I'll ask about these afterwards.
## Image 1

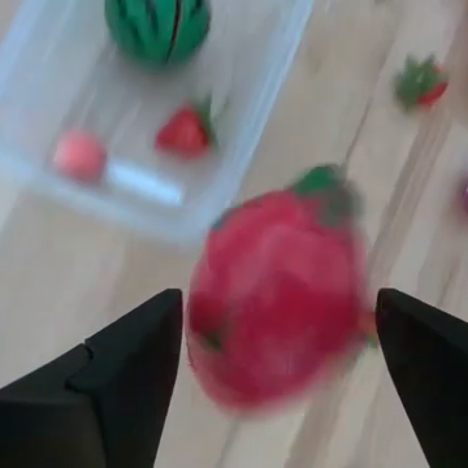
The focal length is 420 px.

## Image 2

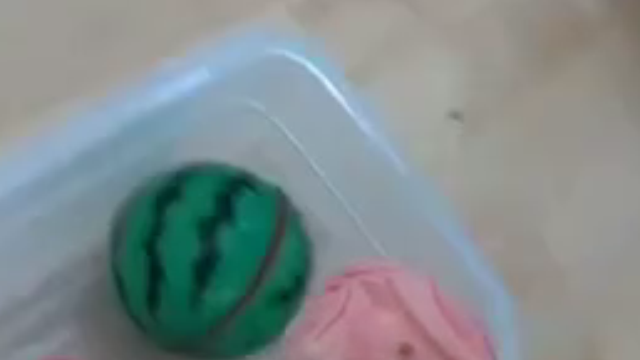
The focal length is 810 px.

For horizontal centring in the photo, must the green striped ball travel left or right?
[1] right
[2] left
[1] right
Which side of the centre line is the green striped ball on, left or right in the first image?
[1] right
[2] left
[2] left
